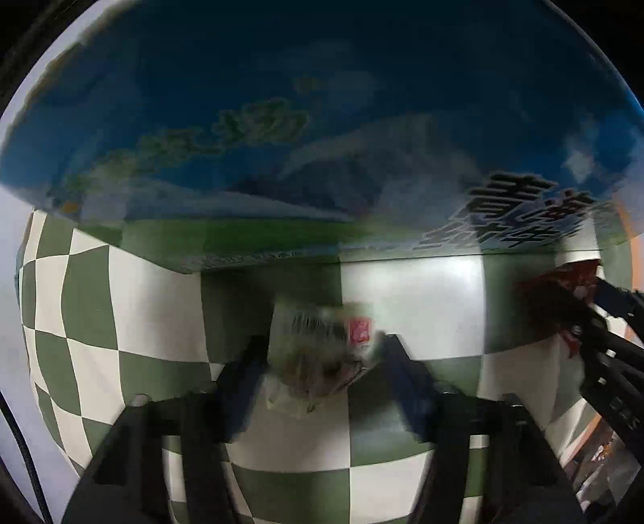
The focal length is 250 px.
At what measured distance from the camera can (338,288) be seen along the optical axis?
0.416 feet

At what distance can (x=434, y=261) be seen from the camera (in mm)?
123

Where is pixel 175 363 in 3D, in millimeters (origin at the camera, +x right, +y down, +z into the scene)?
(-94, 57, 128)

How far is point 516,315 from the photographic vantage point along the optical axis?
0.387 ft

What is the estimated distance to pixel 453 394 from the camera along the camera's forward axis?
0.238ft

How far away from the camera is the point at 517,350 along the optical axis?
11.7 centimetres

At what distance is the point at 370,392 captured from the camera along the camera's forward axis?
126 millimetres

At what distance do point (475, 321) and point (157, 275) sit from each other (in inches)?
7.55

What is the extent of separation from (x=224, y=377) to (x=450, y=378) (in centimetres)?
11.7

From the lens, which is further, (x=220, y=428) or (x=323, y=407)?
(x=323, y=407)

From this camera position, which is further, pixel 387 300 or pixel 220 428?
pixel 387 300

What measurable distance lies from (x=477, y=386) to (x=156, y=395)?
0.208m

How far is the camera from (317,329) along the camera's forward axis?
4.84 inches

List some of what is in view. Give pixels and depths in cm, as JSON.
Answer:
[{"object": "red label", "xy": [360, 330], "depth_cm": 12.3}]

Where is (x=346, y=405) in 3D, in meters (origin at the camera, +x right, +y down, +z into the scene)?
(0.013, 0.075, 0.126)

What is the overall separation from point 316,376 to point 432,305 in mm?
71

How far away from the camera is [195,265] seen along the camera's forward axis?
0.118 metres
